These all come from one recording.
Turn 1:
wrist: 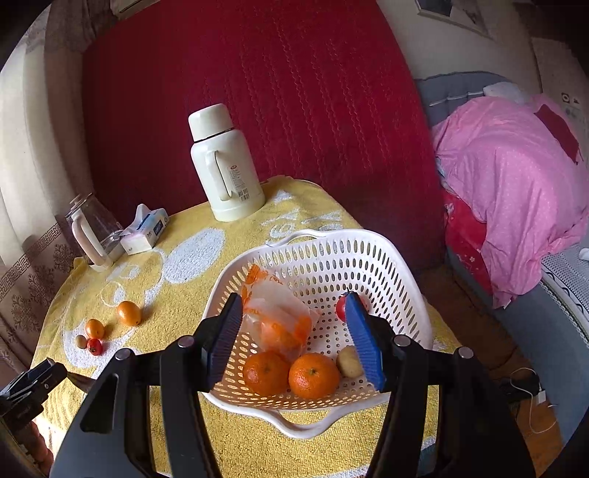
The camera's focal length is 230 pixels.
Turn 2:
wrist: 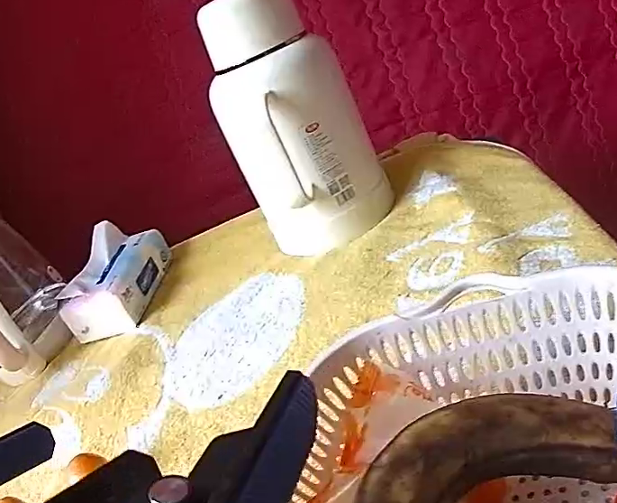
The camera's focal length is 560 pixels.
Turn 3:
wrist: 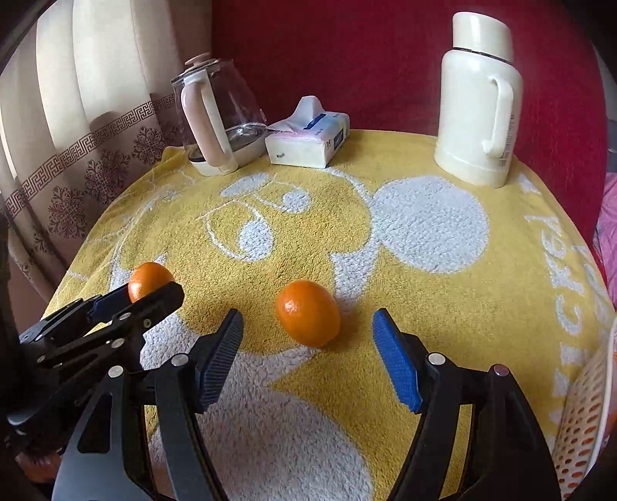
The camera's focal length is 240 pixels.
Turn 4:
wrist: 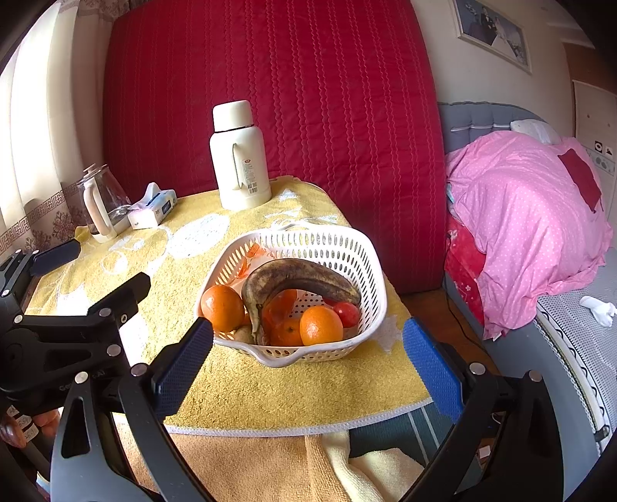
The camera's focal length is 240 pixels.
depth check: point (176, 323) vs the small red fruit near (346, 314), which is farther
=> Between point (176, 323) and the small red fruit near (346, 314), the one lying at greater depth is point (176, 323).
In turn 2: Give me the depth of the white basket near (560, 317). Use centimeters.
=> The z-distance from the camera to the white basket near (560, 317) is 22.0 centimeters.
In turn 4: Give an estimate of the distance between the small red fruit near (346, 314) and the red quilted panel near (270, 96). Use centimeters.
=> The small red fruit near (346, 314) and the red quilted panel near (270, 96) are 99.7 centimeters apart.
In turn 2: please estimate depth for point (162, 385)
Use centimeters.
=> Looking through the camera, point (162, 385) is about 43.3 centimeters away.
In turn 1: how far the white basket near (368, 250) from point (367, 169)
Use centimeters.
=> Between the white basket near (368, 250) and point (367, 169), the distance is 82.7 centimeters.
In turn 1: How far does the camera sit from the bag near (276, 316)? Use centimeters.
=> The image puts the bag near (276, 316) at a depth of 18.1 centimeters.
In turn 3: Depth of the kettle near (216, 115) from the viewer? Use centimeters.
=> The z-distance from the camera to the kettle near (216, 115) is 26.9 centimeters.
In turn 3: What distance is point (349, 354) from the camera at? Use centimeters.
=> Measured from the camera, point (349, 354) is 14.2 centimeters away.
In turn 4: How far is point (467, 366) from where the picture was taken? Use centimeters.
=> Seen from the camera, point (467, 366) lies at a depth of 6.6 centimeters.
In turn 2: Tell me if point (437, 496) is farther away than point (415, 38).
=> nope
